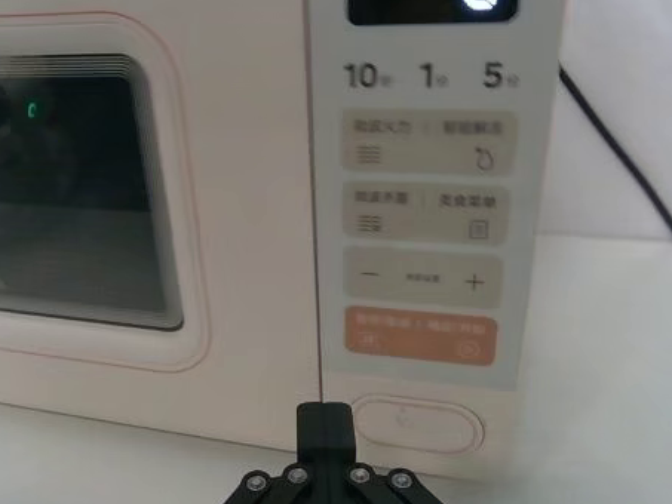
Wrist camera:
**Question:** distance from camera to the spot at x=663, y=350? In centimeters, please. Roughly is fine.
**Answer:** Measured from the camera, the spot at x=663, y=350 is 38 centimetres away.

**Question:** How far back from the lens is the spot at x=67, y=469? In centimeters, please. Roughly is fine.
**Answer:** The camera is separated from the spot at x=67, y=469 by 29 centimetres.

**Question:** How far from the camera would you say the spot at x=264, y=215 is? In centimeters, please. Roughly is fine.
**Answer:** The depth of the spot at x=264, y=215 is 23 centimetres.

**Question:** What distance is there between the button near x=414, y=423 and the spot at x=457, y=116? In centimeters, please. Roughly is fine.
**Answer:** The distance of the button near x=414, y=423 from the spot at x=457, y=116 is about 14 centimetres.

